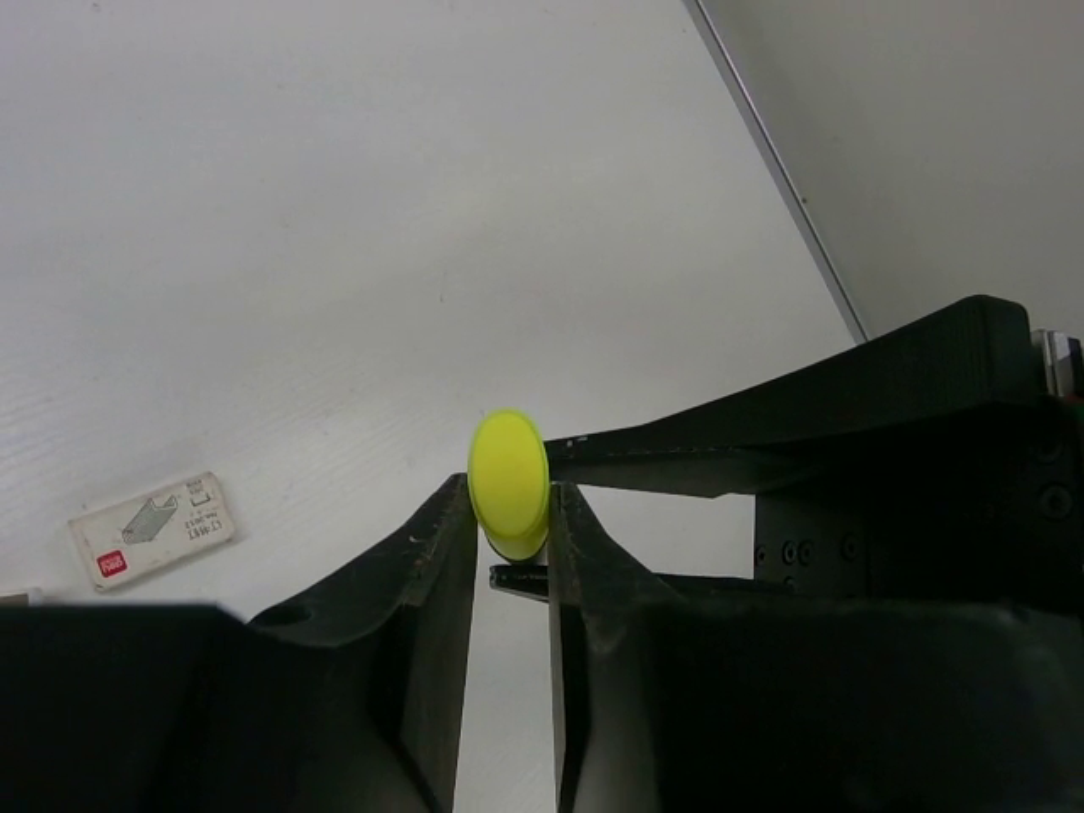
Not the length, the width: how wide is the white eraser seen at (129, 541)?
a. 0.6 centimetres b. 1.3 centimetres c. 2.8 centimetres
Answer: c
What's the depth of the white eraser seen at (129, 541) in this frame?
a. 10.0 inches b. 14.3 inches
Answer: a
